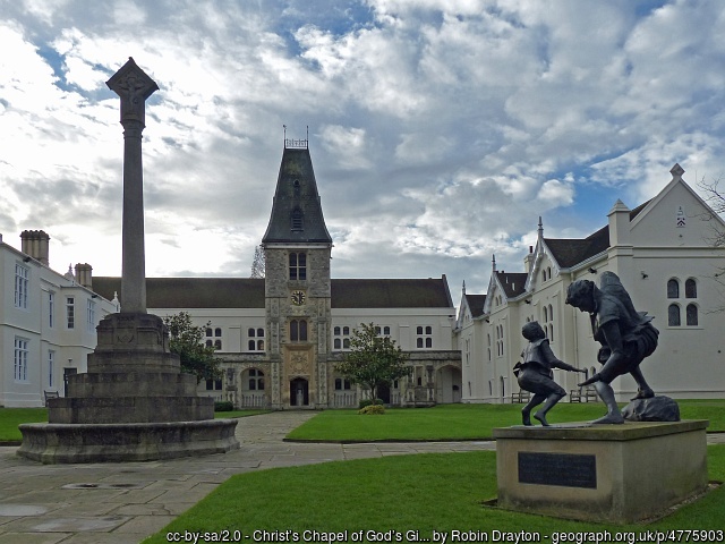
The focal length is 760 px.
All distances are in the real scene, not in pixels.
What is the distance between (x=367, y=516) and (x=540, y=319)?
41227 mm

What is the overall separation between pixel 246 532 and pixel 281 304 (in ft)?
225

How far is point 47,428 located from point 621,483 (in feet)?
41.1

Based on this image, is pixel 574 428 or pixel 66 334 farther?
pixel 66 334

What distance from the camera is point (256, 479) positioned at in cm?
1177

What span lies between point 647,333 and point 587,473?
2.58 metres

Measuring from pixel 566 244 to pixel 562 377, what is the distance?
8.23m

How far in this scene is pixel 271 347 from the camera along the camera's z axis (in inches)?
2945

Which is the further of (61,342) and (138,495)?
(61,342)

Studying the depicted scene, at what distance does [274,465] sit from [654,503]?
827cm

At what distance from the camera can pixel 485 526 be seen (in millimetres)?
7852

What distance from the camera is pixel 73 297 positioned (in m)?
51.9

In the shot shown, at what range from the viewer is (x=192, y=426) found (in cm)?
1678

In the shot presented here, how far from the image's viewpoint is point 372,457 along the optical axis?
15938mm

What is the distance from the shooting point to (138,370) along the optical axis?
18.0m

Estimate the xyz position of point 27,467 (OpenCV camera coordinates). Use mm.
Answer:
(-6700, 3911, 15156)

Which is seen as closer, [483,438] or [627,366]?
[627,366]

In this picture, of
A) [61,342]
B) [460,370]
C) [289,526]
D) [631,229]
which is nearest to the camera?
[289,526]

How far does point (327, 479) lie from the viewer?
11555mm

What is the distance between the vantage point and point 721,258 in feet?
127

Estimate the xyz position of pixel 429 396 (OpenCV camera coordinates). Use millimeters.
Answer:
(6632, 12204, 74500)

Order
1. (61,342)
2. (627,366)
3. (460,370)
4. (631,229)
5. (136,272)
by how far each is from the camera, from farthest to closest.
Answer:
(460,370) > (61,342) > (631,229) > (136,272) > (627,366)

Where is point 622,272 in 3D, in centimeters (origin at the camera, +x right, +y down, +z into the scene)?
(1300, 3, 3788)
